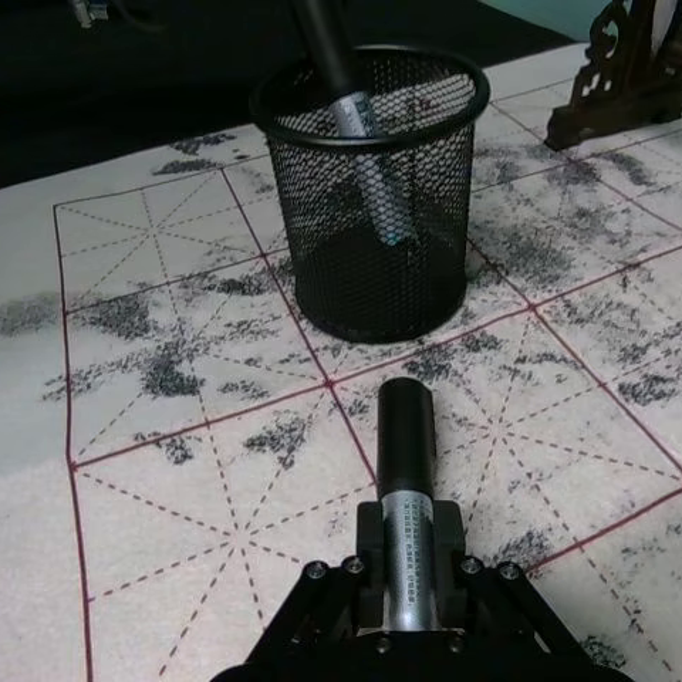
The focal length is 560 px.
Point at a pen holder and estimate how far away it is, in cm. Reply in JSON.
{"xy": [374, 206], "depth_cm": 20.0}
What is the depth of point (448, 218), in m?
0.218
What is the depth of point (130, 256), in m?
0.301
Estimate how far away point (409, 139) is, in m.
0.180
